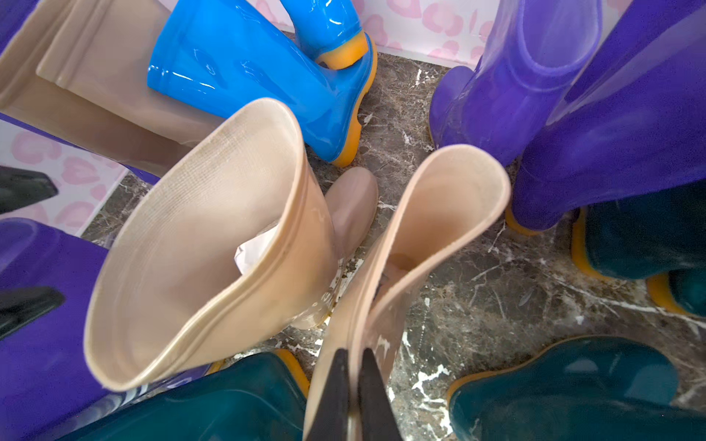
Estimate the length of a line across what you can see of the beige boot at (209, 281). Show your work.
Real size ≈ 10.4 cm
Opposite edges: (164, 177), (239, 351)
Size in pixels = √((239 − 164)² + (351 − 177)²) = 189 px
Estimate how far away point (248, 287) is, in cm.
11.7
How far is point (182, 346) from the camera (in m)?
0.114
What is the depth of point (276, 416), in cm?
26.2
